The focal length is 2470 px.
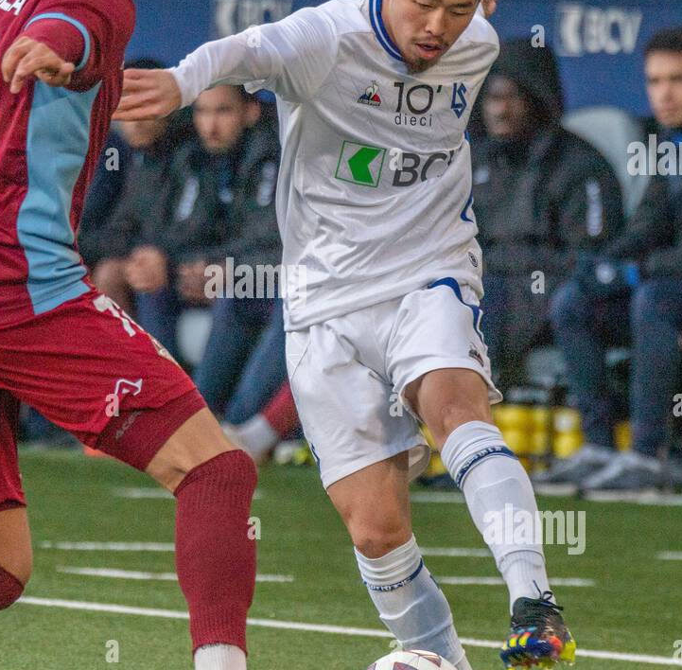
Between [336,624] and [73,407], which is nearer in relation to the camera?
[73,407]

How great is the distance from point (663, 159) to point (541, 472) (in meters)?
1.90

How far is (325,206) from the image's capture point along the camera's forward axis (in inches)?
242

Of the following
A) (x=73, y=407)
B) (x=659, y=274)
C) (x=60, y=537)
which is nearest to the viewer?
(x=73, y=407)

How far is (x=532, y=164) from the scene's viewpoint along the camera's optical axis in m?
13.8

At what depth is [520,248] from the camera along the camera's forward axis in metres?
13.8

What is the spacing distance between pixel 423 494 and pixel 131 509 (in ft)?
7.01

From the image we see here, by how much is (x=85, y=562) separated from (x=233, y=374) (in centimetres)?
468

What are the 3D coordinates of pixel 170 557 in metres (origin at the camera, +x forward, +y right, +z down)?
(10.08, -0.69, 0.91)

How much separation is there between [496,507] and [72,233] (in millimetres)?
1104

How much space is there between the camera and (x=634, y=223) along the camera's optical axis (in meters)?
13.6

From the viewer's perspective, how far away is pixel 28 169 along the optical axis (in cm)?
513

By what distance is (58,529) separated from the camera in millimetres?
10903

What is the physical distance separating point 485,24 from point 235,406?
795 centimetres

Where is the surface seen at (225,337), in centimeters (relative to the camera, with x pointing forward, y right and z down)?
(1438, -67, 1)

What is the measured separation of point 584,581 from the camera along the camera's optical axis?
390 inches

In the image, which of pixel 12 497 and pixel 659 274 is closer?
pixel 12 497

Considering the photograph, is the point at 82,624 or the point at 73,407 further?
the point at 82,624

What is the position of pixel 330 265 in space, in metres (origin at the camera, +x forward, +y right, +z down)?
(6.12, -0.03, -0.17)

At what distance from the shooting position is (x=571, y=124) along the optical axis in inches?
591

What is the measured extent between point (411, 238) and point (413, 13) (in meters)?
0.58

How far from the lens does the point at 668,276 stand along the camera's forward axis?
1317 centimetres

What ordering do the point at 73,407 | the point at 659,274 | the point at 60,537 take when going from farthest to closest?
1. the point at 659,274
2. the point at 60,537
3. the point at 73,407
